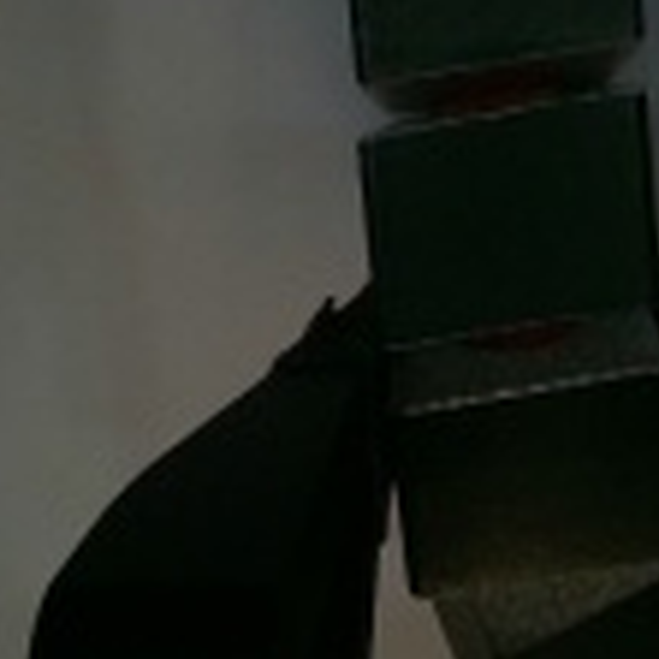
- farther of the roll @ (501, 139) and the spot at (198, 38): The spot at (198, 38).
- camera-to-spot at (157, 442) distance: 0.193 m.
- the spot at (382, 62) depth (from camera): 0.106 m.
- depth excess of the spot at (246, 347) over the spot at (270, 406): 0.077 m.
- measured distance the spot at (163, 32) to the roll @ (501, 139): 0.086 m.
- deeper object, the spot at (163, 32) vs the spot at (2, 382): The spot at (2, 382).
